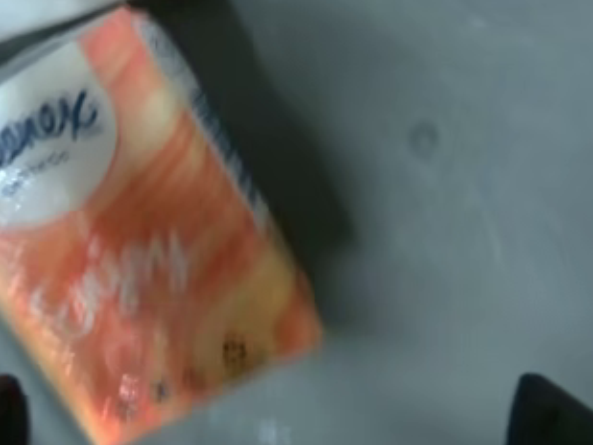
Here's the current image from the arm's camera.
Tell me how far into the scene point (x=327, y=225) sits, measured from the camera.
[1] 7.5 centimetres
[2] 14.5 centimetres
2
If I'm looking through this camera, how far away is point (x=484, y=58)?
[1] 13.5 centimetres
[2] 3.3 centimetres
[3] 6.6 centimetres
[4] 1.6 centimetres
1
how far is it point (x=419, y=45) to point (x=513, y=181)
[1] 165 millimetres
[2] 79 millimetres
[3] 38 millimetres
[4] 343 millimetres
3
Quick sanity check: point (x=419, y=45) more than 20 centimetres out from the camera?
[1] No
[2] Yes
1
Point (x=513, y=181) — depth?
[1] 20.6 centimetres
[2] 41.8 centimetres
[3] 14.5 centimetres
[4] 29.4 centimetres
3
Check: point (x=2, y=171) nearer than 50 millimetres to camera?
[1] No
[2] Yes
1
